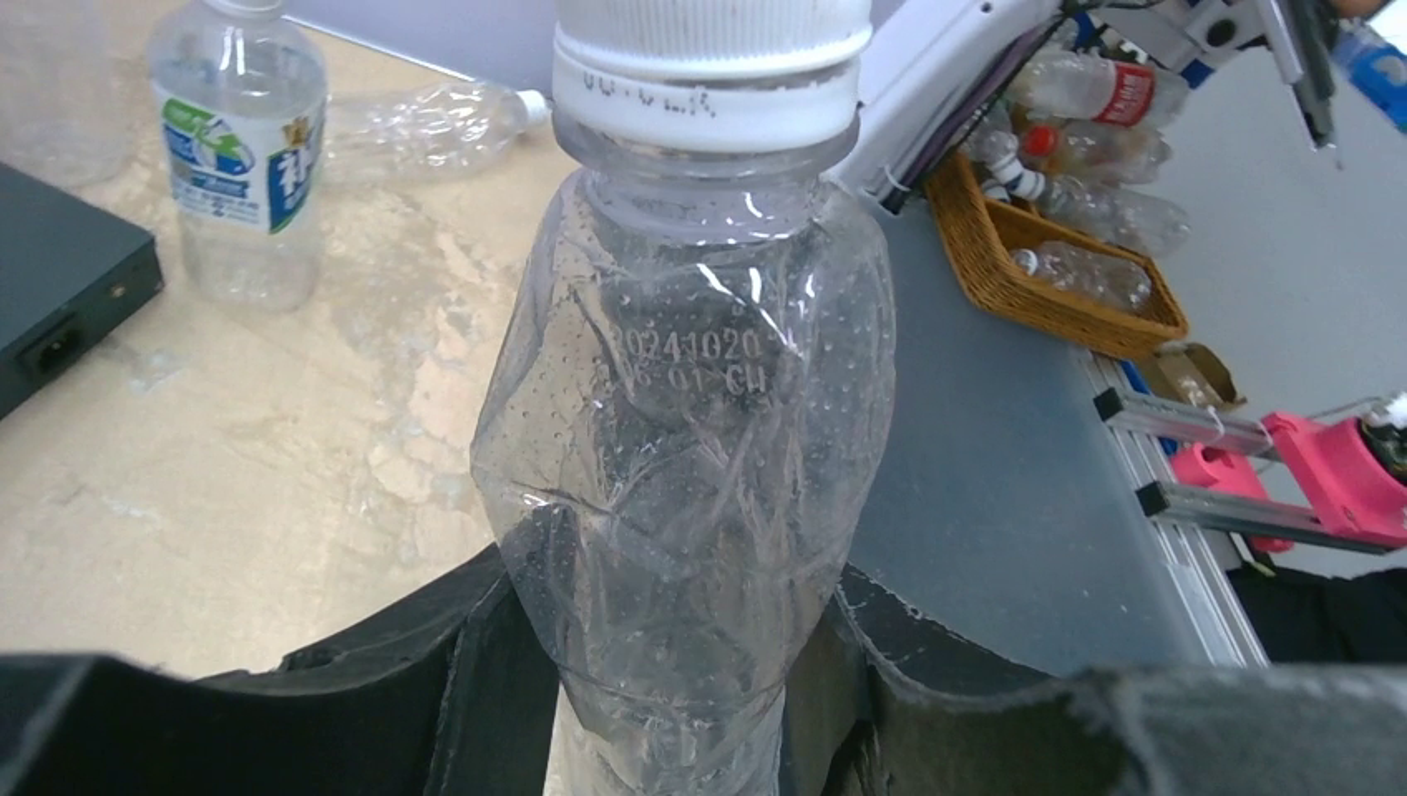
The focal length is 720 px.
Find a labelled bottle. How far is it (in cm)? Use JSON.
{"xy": [1072, 87], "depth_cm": 80.1}
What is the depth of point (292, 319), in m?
0.435
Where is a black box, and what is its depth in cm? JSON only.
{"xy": [80, 269], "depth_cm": 35.1}
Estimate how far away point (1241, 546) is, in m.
0.832
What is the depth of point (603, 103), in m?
0.071
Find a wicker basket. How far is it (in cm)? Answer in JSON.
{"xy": [984, 228], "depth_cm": 75.8}
